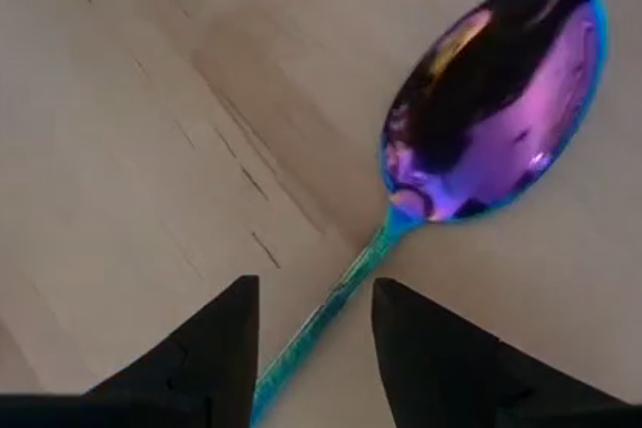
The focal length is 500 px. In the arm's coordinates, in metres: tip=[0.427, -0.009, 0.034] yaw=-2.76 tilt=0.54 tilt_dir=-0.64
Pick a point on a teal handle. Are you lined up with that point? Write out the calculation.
Teal handle: at (401, 223)
Where the gripper would land: (351, 298)
Offset right in the image: about 0.015 m
Offset up in the image: about 0.021 m
Image right, in the arm's axes = (cos(yaw), sin(yaw)) = (cos(-2.76), sin(-2.76)) = (-0.928, -0.372)
Image up, in the arm's axes = (-sin(yaw), cos(yaw)) = (0.372, -0.928)
Move = offset right * image right + offset up * image up = 0.015 * (-0.928, -0.372) + 0.021 * (0.372, -0.928) = (-0.006, -0.025) m
New position = tip + move = (0.427, -0.009) + (-0.006, -0.025) = (0.421, -0.034) m
Distance to move = sqrt((-0.006)^2 + (-0.025)^2) = 0.026 m
Lined up (within 0.02 m)? 0.026 >= 0.02, so no
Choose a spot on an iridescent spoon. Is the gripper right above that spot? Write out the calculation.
Iridescent spoon: at (496, 92)
Where the gripper would land: (351, 298)
Offset right in the image: about 0.039 m
Offset up in the image: about 0.048 m
Image right, in the arm's axes = (cos(yaw), sin(yaw)) = (cos(-2.76), sin(-2.76)) = (-0.928, -0.372)
Image up, in the arm's axes = (-sin(yaw), cos(yaw)) = (0.372, -0.928)
Move = offset right * image right + offset up * image up = 0.039 * (-0.928, -0.372) + 0.048 * (0.372, -0.928) = (-0.018, -0.059) m
New position = tip + move = (0.427, -0.009) + (-0.018, -0.059) = (0.409, -0.068) m
Distance to move = sqrt((-0.018)^2 + (-0.059)^2) = 0.062 m
Lined up (within 0.02 m)? 0.062 >= 0.02, so no
